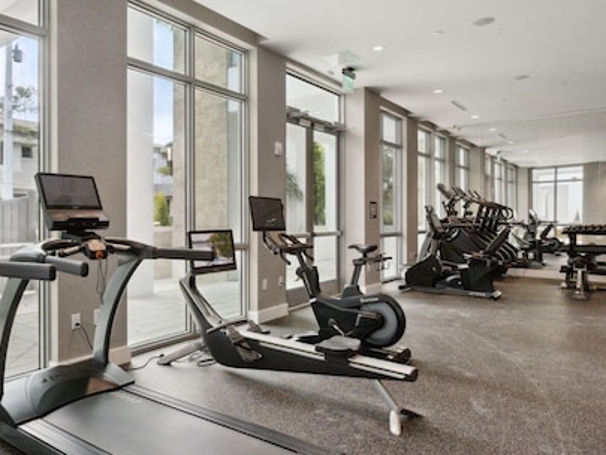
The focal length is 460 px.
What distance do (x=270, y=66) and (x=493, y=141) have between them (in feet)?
19.8

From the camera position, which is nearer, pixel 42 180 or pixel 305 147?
pixel 42 180

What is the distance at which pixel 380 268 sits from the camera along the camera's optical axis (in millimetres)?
7850

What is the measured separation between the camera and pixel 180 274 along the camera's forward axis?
4774 mm

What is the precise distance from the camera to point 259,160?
5.37 metres

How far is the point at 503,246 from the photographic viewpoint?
25.5ft

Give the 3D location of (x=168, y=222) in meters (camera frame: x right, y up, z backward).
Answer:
(-1.35, 0.05, -4.47)

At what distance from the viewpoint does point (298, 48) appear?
5.57 metres

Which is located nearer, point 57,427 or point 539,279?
point 57,427

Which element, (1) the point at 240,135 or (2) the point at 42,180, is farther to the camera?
(1) the point at 240,135

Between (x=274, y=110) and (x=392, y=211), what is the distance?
3.96 meters

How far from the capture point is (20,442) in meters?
2.25

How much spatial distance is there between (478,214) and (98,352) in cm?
684

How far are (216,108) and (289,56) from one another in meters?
1.37

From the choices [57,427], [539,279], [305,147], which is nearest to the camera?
[57,427]

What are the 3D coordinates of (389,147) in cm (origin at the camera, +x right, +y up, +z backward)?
(155, 148, -872)

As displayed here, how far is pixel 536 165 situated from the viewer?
849 cm

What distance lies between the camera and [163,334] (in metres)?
4.46

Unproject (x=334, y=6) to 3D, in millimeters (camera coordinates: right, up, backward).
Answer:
(284, 2116, -4449)

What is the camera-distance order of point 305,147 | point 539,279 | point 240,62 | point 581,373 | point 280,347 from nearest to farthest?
point 280,347, point 581,373, point 240,62, point 305,147, point 539,279

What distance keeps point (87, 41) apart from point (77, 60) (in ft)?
0.65

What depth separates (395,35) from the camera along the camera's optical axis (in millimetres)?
5239

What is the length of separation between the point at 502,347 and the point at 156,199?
11.7ft
